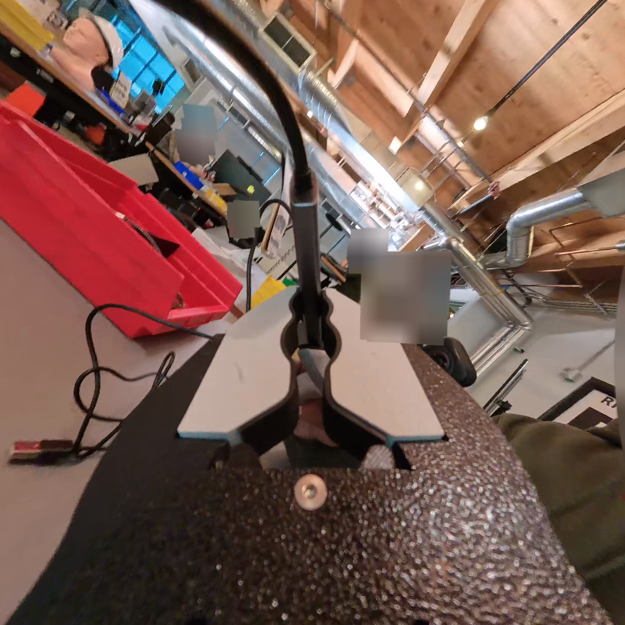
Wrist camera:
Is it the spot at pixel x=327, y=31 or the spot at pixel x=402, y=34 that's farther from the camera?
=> The spot at pixel x=327, y=31.
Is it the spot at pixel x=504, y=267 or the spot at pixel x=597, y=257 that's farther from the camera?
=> The spot at pixel x=504, y=267.
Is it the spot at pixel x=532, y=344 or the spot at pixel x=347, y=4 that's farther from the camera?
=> The spot at pixel x=532, y=344.
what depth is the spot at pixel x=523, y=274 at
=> 3.56 metres.
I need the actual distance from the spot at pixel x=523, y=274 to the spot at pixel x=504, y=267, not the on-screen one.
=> 0.56 metres.
